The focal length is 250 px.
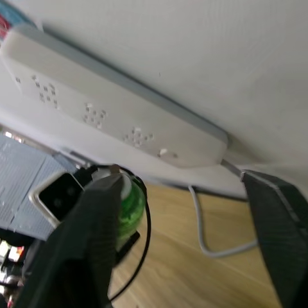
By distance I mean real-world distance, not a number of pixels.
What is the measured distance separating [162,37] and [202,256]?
1.295 feet

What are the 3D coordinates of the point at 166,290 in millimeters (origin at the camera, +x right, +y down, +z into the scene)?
(24, 255, 467)

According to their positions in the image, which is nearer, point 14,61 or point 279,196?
point 279,196

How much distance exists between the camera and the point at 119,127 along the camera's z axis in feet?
0.702

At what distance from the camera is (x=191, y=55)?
12.9 cm

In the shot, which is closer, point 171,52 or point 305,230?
point 305,230

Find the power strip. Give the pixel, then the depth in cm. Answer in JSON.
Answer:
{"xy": [117, 109], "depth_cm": 18.0}

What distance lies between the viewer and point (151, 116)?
0.182 meters

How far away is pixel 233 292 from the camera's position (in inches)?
13.93

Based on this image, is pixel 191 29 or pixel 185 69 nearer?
pixel 191 29

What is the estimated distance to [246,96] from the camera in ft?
0.466

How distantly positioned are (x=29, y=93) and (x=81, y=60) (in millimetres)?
73

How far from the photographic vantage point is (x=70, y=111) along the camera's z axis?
0.723 feet

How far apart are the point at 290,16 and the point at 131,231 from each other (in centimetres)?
15.4

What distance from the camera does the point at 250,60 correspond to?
11.5cm

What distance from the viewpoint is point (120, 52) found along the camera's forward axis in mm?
159

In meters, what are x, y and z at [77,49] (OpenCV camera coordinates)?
(-0.055, -0.075, 0.180)

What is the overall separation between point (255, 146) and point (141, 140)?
97 mm
